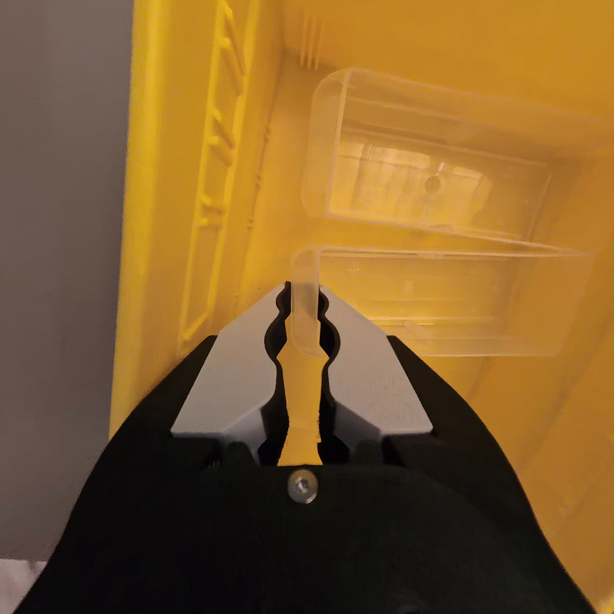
Q: From the camera, how far is the point at (221,9)? (in cm)
A: Approximately 6.5 centimeters
Q: i need the depth for the yellow bin at (206,166)
(in cm)
A: Approximately 7.7 centimeters
Q: Of the point at (385,294) and the point at (180,66), is the latter farther from the camera? Reply YES or NO.
A: NO
Q: What's the distance to the point at (82,386) from the camera position? (in cm)
A: Approximately 17.9 centimeters
Q: Next, the distance between the yellow bin at (206,166) and the point at (385,294). (in cm)
A: Approximately 12.6 centimeters
Q: Find the distance between the point at (453,321) and the camera. (in cm)
A: Approximately 17.4 centimeters
Q: Estimate how far from the lens the point at (362,296) is. (in cm)
A: Approximately 16.7 centimeters
Q: How far off is the point at (576,236) from whoever took this picture? (in cm)
A: Approximately 14.4 centimeters
